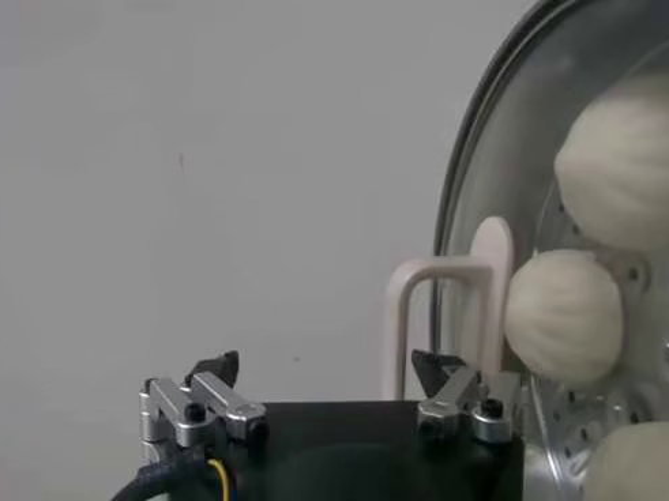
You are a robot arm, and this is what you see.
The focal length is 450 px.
Check whether the distance from the camera to the spot at x=130, y=68 exceeds 0.79 meters. Write 1 for yes and 0 for no. 0
distance from the spot at x=530, y=319 to the baozi seen at x=562, y=317? That's roughly 0.016 meters.
Of the two, the spot at x=128, y=49 and the baozi seen at x=562, y=317, which one is farther back? The spot at x=128, y=49 is deeper.
